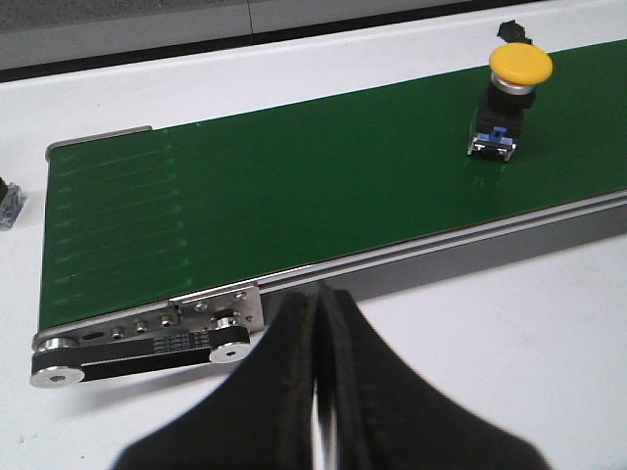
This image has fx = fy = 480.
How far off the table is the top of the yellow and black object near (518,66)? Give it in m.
0.142
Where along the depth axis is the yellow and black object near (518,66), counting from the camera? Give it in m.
0.303
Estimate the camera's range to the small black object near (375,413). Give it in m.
0.068
